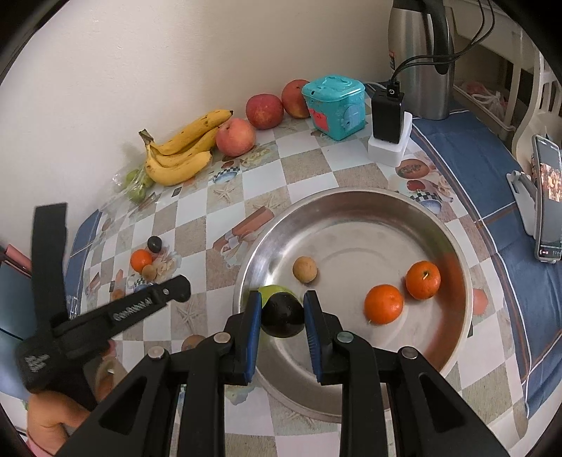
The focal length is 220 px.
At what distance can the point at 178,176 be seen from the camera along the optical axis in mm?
376

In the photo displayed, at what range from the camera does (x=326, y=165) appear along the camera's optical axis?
294 mm

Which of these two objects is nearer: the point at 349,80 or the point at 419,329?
the point at 419,329

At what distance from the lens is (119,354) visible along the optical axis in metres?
0.264

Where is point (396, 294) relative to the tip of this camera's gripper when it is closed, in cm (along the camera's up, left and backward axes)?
(-1.0, -10.1, -3.7)

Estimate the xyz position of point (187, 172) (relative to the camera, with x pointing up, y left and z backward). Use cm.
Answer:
(13.3, 17.7, -37.1)

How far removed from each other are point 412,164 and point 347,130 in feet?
0.370

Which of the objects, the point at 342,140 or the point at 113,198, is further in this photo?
the point at 113,198

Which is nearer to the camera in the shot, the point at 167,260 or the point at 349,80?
the point at 349,80

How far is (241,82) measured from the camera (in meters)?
0.366

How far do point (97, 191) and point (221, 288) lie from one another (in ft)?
2.055

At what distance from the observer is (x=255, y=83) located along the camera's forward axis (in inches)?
14.61

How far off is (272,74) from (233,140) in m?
0.195

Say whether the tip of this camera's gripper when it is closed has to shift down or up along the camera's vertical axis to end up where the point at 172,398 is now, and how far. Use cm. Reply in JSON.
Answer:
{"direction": "down", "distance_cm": 1.9}

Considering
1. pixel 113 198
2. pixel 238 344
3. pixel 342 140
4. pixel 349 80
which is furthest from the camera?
pixel 113 198

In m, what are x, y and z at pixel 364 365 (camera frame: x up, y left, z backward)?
(-0.041, -0.028, -0.058)

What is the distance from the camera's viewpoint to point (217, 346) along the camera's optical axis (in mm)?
71

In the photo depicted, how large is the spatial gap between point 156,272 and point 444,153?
499mm

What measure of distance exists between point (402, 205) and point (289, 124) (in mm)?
277

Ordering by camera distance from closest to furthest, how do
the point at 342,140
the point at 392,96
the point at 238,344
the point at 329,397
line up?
the point at 238,344 < the point at 329,397 < the point at 392,96 < the point at 342,140

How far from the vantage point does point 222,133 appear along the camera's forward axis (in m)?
0.335

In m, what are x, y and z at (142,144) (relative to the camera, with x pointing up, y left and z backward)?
(0.253, 0.357, -0.437)

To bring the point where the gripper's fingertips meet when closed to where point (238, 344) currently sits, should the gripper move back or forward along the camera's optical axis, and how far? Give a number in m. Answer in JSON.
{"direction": "back", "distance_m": 0.054}

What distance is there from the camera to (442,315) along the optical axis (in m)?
0.159

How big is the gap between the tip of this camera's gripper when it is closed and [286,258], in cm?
11.7

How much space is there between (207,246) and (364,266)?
0.211 m

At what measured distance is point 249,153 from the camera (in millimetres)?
366
